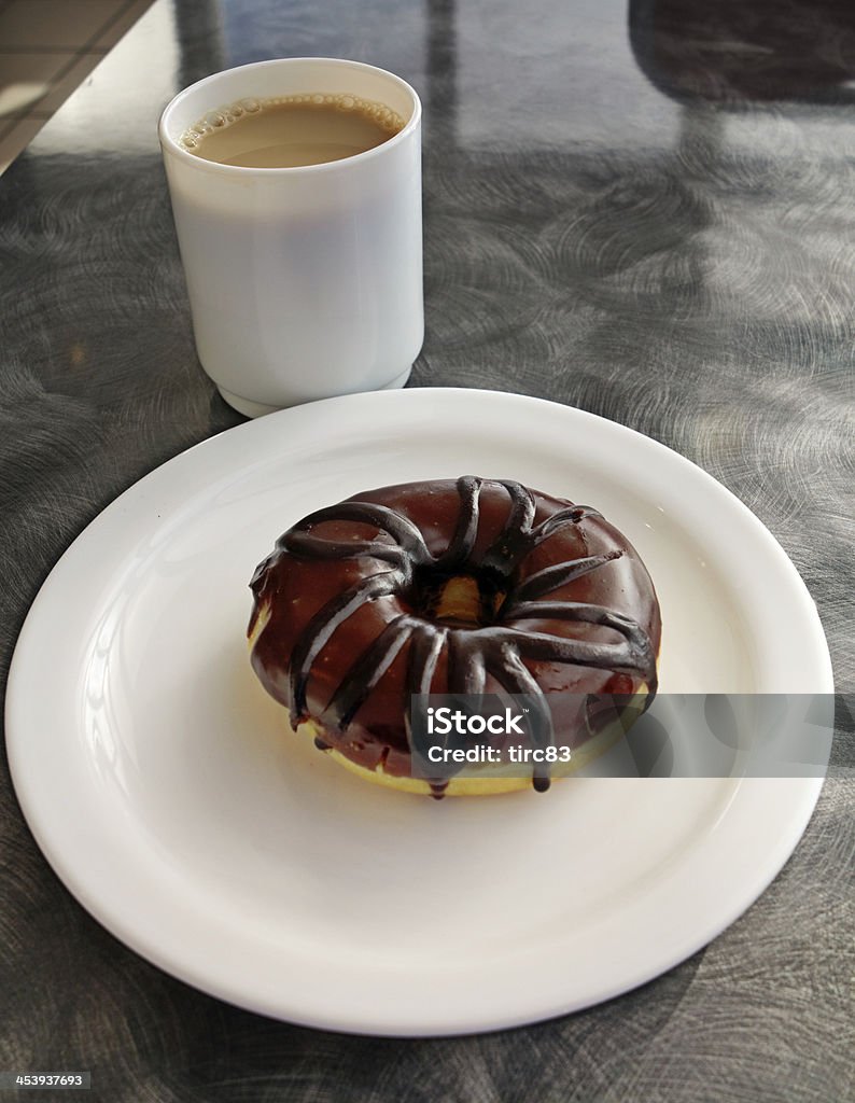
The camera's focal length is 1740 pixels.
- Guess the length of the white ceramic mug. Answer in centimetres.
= 9.5
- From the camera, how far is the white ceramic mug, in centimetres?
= 47.1
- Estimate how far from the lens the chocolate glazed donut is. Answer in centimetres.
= 44.3
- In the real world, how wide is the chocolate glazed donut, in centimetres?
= 9.6
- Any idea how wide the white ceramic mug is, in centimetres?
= 6.6
